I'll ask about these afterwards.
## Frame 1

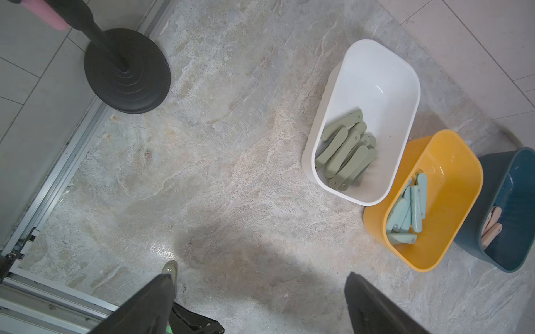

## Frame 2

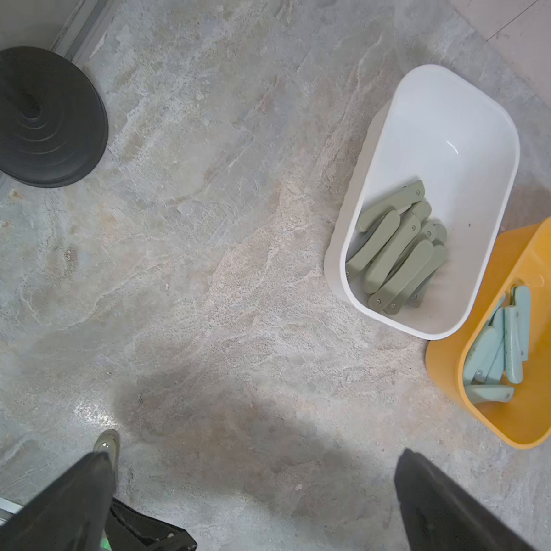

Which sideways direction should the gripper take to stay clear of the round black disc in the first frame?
right
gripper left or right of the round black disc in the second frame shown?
right
